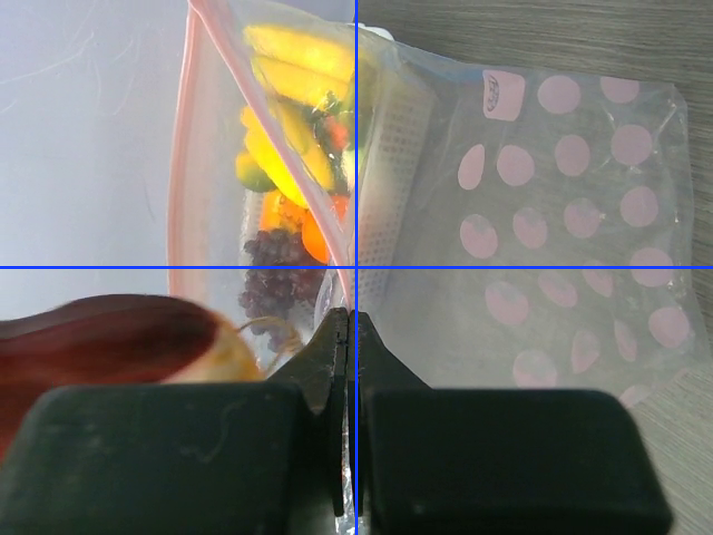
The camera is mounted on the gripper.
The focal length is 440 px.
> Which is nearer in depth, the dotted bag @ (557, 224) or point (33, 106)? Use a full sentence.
When the dotted bag @ (557, 224) and point (33, 106) are compared by distance to the camera, the closer is the dotted bag @ (557, 224).
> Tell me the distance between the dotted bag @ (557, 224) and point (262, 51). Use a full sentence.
The distance from the dotted bag @ (557, 224) to point (262, 51) is 13.7 inches.
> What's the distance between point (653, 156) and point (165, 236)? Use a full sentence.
A straight line from point (653, 156) to point (165, 236) would be 24.9 inches long.
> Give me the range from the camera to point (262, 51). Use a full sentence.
The camera's distance to point (262, 51) comes out to 18.3 inches.
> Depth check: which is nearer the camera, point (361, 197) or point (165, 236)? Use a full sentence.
Comparing point (361, 197) and point (165, 236), the smaller distance from the camera belongs to point (361, 197).
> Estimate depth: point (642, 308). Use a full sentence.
Point (642, 308) sits 13.0 inches from the camera.
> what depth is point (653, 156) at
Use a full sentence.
In camera coordinates, point (653, 156) has a depth of 12.6 inches.
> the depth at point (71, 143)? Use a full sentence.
The image puts point (71, 143) at a depth of 21.7 inches.
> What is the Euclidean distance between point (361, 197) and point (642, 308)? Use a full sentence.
The real-world distance between point (361, 197) and point (642, 308) is approximately 10.1 inches.
